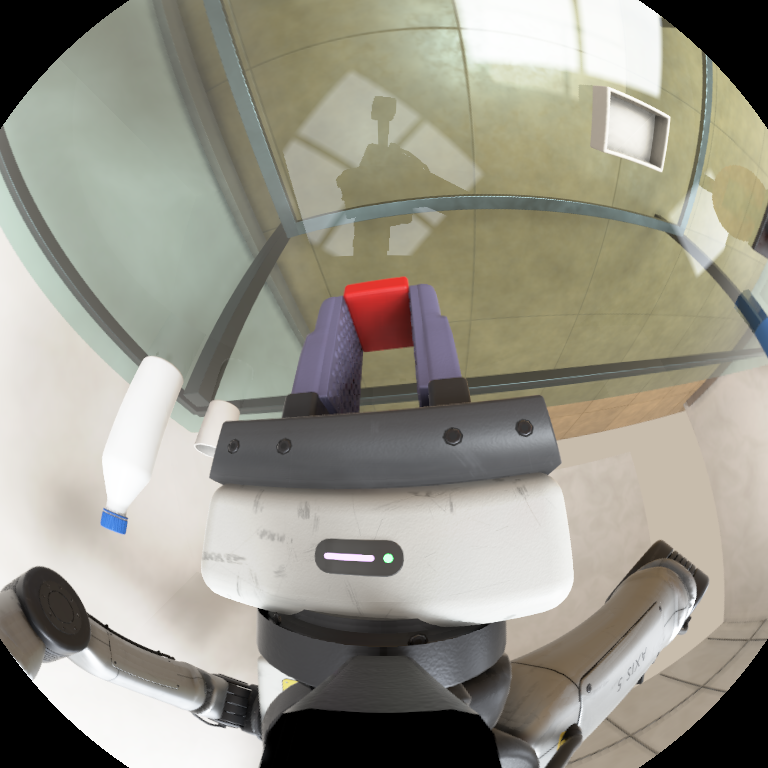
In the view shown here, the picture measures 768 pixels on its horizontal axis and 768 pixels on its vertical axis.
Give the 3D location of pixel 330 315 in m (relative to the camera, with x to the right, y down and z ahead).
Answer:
(-0.021, -0.027, 0.107)

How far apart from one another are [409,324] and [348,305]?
29mm

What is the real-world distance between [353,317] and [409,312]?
0.082 ft

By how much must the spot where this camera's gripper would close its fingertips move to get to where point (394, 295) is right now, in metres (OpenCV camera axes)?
(0.005, -0.007, -0.017)

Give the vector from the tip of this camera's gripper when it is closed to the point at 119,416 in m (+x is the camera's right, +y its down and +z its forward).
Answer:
(-0.290, 0.065, 0.077)

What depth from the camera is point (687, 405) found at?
196.6 cm

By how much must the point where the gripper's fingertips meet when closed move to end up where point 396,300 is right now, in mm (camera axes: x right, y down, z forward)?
(6, -6, -14)

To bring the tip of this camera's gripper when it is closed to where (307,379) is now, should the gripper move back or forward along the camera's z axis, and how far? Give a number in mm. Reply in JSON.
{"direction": "back", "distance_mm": 39}

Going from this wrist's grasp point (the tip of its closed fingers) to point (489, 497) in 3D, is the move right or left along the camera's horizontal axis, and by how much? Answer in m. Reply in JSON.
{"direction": "right", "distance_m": 0.023}

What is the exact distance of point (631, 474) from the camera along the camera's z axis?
3120mm

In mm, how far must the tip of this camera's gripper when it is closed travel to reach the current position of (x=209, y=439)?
299

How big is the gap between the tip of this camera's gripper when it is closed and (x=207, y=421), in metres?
0.31

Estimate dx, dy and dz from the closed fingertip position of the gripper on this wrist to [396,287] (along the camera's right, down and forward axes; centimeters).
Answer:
(0.5, -1.0, -1.9)

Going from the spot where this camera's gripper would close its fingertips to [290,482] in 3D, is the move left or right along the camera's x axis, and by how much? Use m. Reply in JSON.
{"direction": "left", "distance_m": 0.023}

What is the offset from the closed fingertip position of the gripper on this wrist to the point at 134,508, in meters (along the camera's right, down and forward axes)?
(-0.477, 0.268, 0.212)

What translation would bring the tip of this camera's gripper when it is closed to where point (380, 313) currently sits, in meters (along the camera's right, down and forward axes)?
(-0.001, -0.002, -0.008)

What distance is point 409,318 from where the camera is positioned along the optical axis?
4.81 inches

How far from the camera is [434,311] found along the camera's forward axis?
98 millimetres

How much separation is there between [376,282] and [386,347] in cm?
3.6

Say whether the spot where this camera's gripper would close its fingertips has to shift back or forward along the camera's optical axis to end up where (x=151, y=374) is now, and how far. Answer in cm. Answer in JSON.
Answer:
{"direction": "forward", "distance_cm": 11.5}
